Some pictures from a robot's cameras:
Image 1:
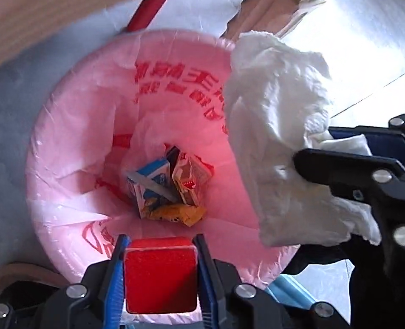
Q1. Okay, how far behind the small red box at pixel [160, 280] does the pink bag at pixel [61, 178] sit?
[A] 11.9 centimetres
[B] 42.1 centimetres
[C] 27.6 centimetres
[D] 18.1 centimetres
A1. [A] 11.9 centimetres

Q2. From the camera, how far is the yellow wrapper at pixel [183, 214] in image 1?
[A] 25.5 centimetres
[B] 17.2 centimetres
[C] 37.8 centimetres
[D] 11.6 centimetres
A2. [C] 37.8 centimetres

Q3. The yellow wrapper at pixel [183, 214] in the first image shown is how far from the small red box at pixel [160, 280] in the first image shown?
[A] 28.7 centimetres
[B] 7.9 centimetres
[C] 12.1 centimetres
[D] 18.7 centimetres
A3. [A] 28.7 centimetres

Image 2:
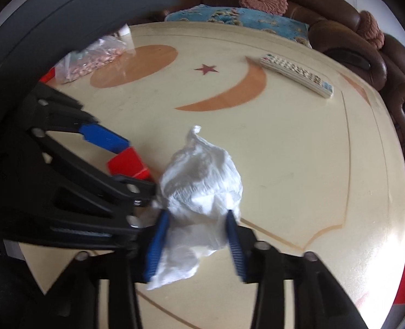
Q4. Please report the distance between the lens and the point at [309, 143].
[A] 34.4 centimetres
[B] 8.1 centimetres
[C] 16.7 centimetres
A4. [C] 16.7 centimetres

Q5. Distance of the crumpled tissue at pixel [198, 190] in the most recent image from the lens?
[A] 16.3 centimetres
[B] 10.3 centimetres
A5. [B] 10.3 centimetres

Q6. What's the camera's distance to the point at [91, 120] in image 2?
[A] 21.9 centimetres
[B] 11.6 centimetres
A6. [B] 11.6 centimetres

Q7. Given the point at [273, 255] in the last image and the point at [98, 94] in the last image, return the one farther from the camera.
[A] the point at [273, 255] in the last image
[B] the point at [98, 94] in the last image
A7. [B] the point at [98, 94] in the last image

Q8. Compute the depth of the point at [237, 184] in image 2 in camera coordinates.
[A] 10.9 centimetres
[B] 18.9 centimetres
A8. [A] 10.9 centimetres

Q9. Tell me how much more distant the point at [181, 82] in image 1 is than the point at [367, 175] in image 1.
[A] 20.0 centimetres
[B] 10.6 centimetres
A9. [A] 20.0 centimetres

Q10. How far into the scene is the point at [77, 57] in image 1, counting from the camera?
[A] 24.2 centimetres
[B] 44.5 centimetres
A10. [B] 44.5 centimetres

